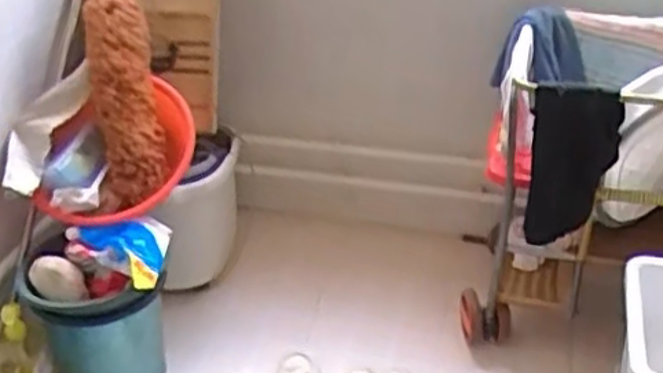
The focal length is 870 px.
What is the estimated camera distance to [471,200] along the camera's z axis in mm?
1650

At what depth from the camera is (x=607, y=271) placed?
4.777ft

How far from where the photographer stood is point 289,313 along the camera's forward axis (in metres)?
1.83

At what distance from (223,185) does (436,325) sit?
1.629 feet

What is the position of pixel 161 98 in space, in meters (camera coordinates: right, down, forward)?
(-0.289, -0.151, 1.527)

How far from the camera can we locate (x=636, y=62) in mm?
1175

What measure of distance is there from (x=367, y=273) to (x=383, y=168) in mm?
240

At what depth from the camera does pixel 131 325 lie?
1598 millimetres

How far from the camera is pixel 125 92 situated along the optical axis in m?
1.50

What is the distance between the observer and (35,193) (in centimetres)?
152.5

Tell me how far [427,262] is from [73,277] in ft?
2.06

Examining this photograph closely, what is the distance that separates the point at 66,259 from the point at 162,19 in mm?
431

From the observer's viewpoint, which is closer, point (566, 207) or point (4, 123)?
point (566, 207)

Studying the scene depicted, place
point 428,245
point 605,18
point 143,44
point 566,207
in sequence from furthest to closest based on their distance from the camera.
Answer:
point 428,245
point 143,44
point 566,207
point 605,18

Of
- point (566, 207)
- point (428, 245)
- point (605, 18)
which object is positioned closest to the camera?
point (605, 18)

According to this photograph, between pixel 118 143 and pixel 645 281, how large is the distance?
35.23 inches

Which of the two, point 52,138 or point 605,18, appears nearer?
point 605,18

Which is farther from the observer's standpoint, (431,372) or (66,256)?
(431,372)

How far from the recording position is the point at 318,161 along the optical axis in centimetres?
167.4

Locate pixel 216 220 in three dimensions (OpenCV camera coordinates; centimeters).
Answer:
(-21.9, 6.6, 170.8)

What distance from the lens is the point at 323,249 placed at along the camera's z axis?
179.1cm

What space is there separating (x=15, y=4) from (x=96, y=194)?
1.337 ft

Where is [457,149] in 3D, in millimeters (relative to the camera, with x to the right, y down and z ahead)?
(222, -66, 1527)
